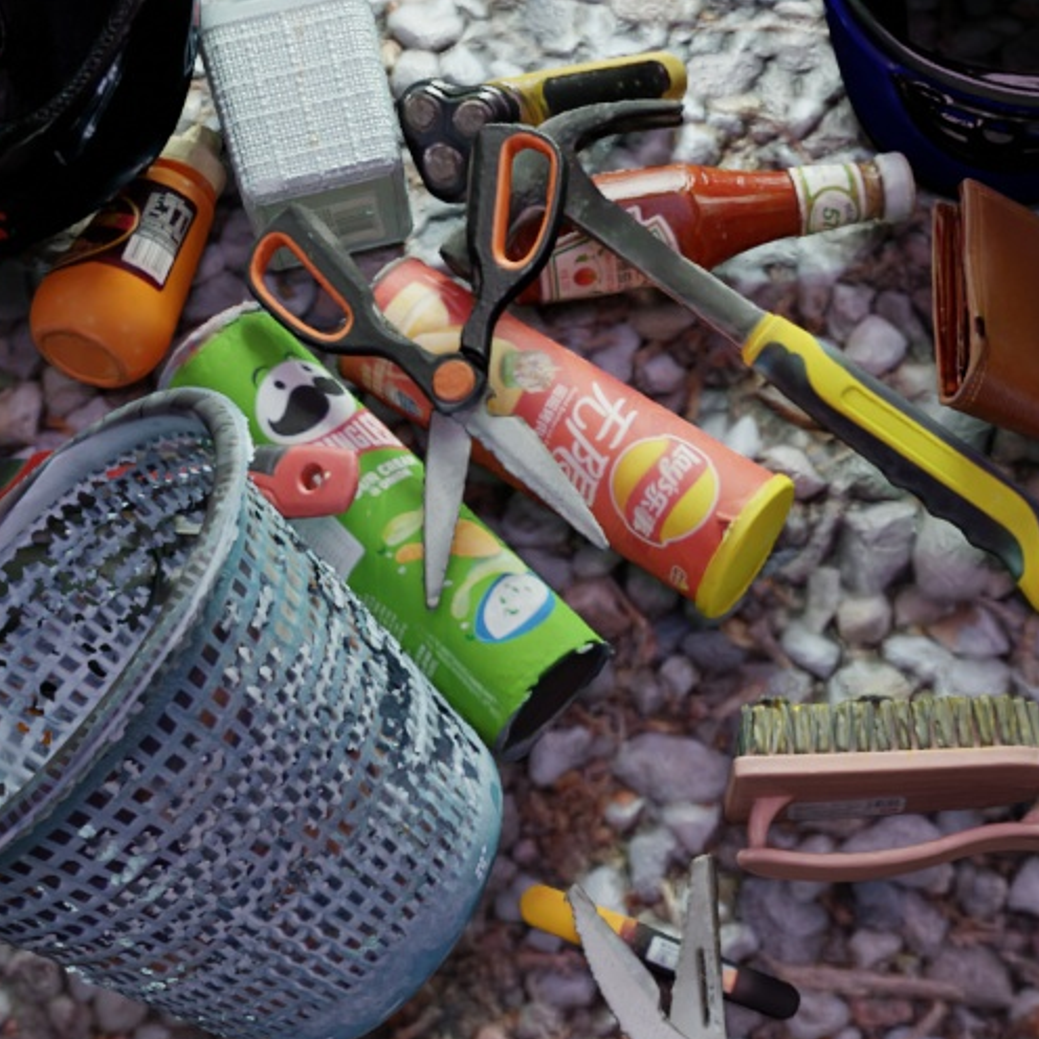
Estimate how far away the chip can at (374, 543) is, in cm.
86.7
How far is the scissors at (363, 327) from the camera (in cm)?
84.7
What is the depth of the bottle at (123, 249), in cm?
94.6
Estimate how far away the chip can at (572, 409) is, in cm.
88.5
